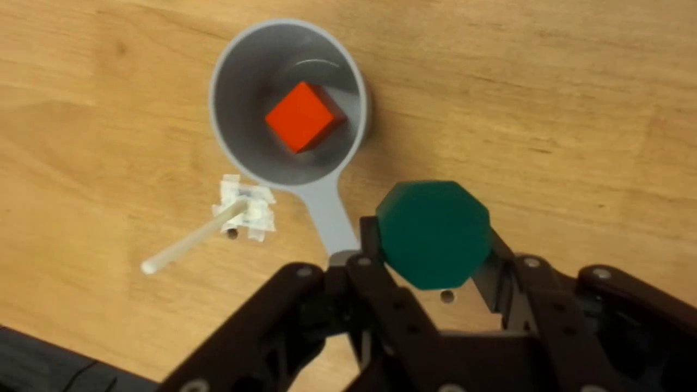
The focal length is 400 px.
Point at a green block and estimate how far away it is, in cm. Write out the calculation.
Location: (432, 216)
Edges: (381, 237), (490, 231)
Span in the image = √((490 − 381)² + (237 − 231)²) = 109 px
Actual span ≈ 4.0 cm
Distance from the camera = focal length × actual span ÷ span in the image = 400 × 4.0 ÷ 109 = 14.7 cm
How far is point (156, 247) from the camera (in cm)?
31.3
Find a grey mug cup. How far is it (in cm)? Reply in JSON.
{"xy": [284, 52], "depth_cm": 23.9}
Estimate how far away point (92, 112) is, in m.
0.300
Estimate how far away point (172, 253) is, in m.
0.212
